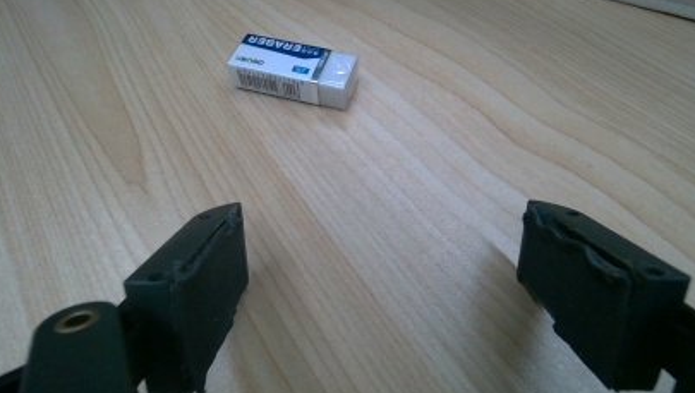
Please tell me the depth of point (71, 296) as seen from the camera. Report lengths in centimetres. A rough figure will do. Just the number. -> 10
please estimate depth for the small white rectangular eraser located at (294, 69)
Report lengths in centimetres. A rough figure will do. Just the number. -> 13
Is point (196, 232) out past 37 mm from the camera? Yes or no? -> yes
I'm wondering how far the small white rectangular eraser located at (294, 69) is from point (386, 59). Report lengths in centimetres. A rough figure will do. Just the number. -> 4
